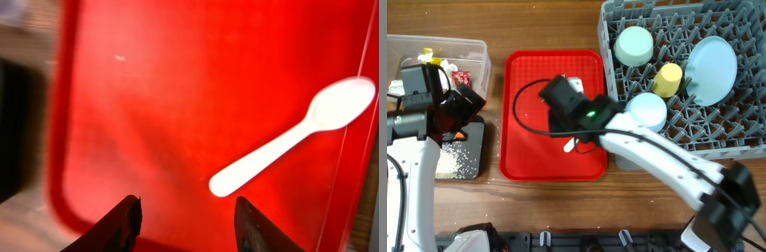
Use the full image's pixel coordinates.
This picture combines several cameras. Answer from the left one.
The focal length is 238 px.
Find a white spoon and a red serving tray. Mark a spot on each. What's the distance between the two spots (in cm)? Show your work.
White spoon: at (297, 138), depth ≈ 20.5 cm
Red serving tray: at (136, 99), depth ≈ 24.6 cm
Gap across the image ≈ 15.2 cm
Depth gap = 24.6 − 20.5 = 4.1 cm
Distance = √(gap across the image² + depth gap²) = √(15.2² + 4.1²) = 15.7 cm
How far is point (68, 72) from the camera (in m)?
0.254
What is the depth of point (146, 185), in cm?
24.9
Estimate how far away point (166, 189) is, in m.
0.244
